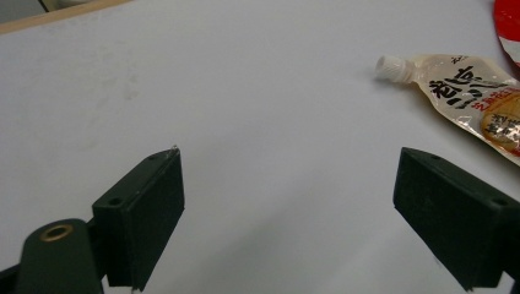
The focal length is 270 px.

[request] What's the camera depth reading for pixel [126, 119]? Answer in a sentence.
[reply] The camera is 8.2 in from pixel [126, 119].
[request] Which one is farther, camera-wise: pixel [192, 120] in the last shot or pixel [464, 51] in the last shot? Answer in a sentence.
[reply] The farther one is pixel [464, 51] in the last shot.
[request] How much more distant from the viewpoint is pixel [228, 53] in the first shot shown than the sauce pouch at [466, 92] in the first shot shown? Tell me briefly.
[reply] 2.1 in farther.
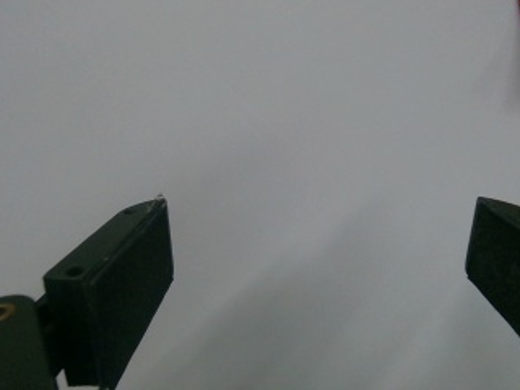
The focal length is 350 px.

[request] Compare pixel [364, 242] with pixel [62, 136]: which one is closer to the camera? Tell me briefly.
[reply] Looks like pixel [364, 242].
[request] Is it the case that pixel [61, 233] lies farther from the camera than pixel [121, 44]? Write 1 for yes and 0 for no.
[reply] 0
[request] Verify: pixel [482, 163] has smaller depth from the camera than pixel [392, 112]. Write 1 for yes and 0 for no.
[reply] 1
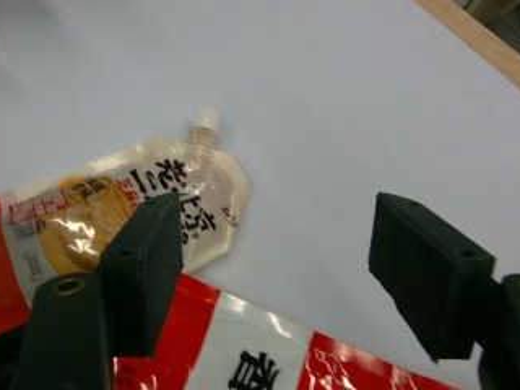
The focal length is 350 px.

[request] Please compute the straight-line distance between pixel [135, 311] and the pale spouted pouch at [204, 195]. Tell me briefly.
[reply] Roughly 6.2 in in a straight line.
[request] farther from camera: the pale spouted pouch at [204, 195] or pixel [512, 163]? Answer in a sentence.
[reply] My answer is pixel [512, 163].
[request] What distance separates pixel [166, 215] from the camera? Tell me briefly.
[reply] Looks like 3.5 in.
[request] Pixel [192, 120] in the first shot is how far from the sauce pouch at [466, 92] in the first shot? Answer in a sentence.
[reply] It comes to 8.5 in.
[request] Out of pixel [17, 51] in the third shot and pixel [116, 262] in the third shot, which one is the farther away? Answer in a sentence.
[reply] Pixel [17, 51] in the third shot, it's more distant.
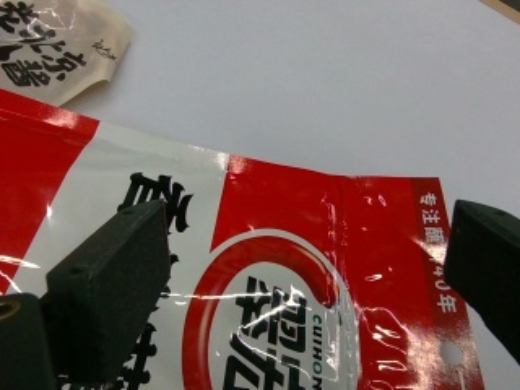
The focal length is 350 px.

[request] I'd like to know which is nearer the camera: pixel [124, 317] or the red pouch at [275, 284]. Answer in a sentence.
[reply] That would be pixel [124, 317].
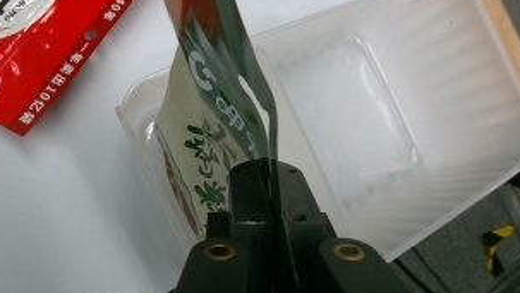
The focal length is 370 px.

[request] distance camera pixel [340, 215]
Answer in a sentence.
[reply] The camera is 11.4 in from pixel [340, 215].
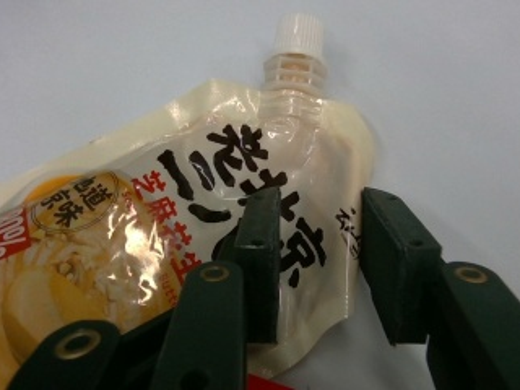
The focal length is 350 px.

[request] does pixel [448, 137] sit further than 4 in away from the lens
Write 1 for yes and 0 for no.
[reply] 1
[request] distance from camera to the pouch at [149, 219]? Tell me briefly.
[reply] 4.1 in from the camera.
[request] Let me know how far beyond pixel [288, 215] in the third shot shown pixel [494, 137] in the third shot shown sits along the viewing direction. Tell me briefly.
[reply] Just about 2.8 in.
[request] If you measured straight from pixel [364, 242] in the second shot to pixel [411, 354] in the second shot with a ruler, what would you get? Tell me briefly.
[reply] roughly 1.8 in
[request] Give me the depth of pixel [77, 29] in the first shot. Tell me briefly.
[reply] 11.8 in from the camera.
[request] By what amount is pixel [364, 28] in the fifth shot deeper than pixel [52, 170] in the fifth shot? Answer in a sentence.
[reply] That's about 4.1 in.
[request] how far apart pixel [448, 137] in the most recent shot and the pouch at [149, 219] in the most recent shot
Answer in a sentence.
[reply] That's roughly 4.1 in.
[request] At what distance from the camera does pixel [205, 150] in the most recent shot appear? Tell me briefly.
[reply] 4.7 in from the camera.
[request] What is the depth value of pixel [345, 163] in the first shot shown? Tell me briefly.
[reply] Looks like 7.0 in.
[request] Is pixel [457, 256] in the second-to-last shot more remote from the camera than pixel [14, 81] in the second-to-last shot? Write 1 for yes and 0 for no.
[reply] 1
